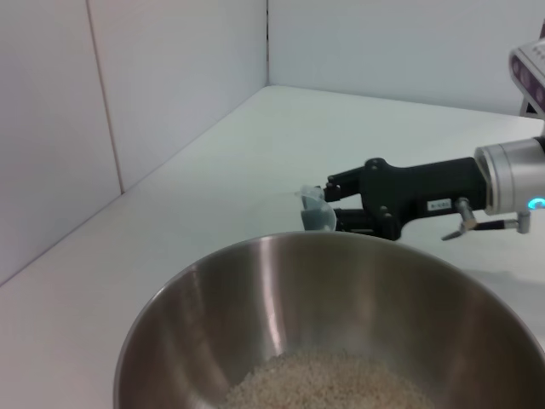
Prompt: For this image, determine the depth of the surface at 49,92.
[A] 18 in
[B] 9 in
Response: A

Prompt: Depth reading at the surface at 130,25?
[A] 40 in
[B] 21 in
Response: B

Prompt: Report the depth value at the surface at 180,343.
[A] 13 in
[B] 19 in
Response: A

